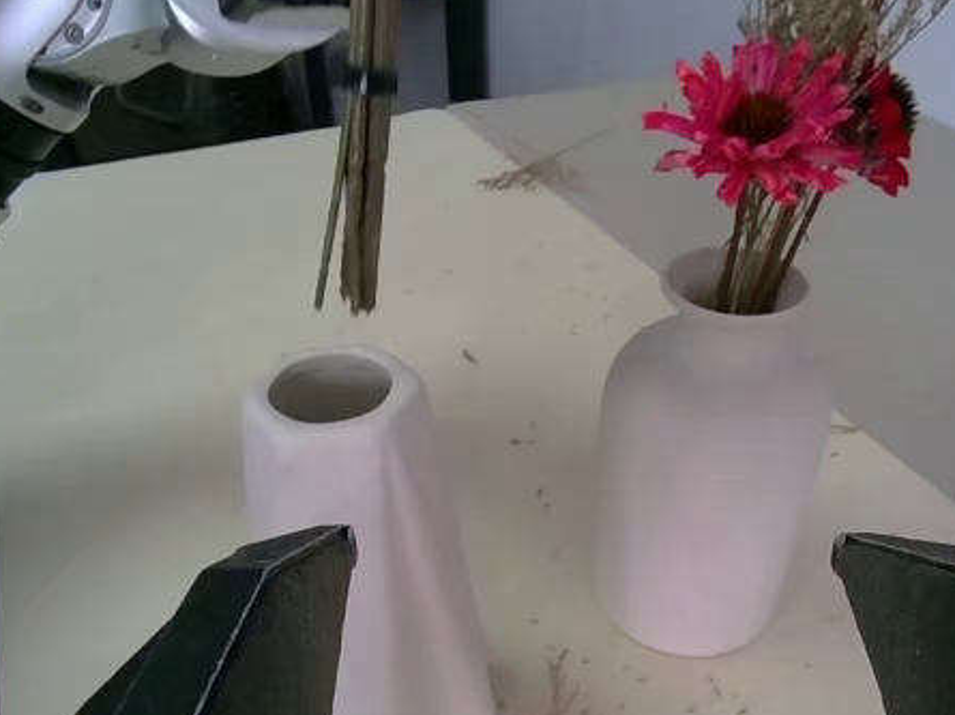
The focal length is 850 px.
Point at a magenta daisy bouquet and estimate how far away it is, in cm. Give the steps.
Location: (807, 112)
Opposite edges: (681, 84), (909, 153)
Apparent span = √((909 - 681)² + (153 - 84)²) = 238 px
Physical span ≈ 6.5 cm
Depth = focal length × physical span / apparent span = 850 × 6.5 / 238 = 23.2 cm
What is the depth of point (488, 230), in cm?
60.7
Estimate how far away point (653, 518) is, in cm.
28.5
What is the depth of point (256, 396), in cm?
20.5
